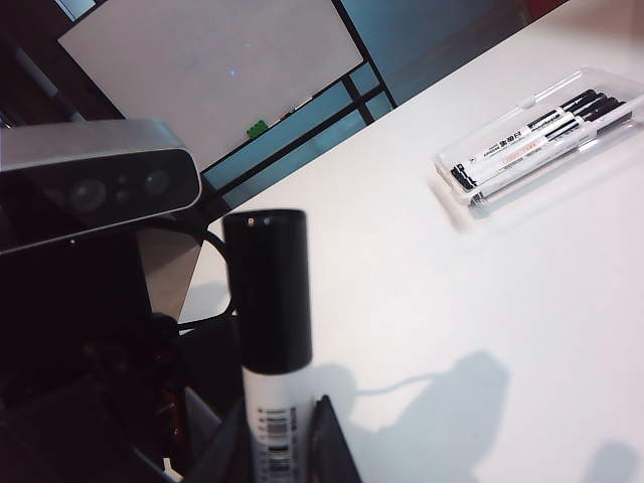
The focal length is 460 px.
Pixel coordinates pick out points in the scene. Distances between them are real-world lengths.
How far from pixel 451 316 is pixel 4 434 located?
27.6 cm

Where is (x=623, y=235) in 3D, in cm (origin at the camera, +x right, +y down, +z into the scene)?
(19.4, -0.3, 30.2)

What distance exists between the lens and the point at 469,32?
2722 mm

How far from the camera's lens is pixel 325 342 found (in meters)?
0.391

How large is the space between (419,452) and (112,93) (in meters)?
2.429

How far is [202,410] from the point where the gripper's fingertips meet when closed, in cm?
6.5

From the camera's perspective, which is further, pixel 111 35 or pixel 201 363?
pixel 111 35

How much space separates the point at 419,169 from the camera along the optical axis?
1.752 feet

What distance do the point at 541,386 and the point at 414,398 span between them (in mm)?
79

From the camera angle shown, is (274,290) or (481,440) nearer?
(274,290)

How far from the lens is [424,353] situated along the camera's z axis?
32.1 cm

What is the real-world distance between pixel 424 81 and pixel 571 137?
263.7 cm

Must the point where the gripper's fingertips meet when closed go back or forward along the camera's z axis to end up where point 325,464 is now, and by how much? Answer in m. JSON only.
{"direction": "back", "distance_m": 0.018}

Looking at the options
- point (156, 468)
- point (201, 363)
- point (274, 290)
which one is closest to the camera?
point (274, 290)

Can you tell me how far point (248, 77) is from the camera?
2.289m

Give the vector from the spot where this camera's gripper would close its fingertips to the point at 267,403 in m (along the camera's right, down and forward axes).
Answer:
(-0.002, -0.007, -0.010)

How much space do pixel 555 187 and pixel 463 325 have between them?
14.8 centimetres

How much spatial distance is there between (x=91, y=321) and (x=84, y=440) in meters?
0.042

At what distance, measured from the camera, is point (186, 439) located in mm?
163

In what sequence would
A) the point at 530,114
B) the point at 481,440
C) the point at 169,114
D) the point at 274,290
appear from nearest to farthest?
the point at 274,290
the point at 481,440
the point at 530,114
the point at 169,114

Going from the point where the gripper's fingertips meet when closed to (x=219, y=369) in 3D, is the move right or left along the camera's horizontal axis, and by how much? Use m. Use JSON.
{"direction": "left", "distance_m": 0.028}

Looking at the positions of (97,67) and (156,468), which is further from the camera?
(97,67)

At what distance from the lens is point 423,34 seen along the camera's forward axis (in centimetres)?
270.0

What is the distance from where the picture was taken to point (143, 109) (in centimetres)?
231.2

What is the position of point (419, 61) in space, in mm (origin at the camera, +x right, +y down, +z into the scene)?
(551, -1076, 2774)

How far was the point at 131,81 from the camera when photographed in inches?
87.96

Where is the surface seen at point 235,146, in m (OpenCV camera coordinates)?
(-0.496, -0.506, 2.475)
